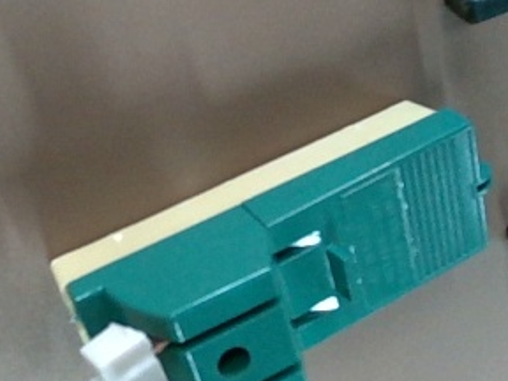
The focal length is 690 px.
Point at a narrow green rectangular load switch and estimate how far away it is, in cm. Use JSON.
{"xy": [242, 276], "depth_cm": 16.0}
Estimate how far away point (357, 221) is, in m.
0.181
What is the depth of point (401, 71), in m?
0.203
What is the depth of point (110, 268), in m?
0.175
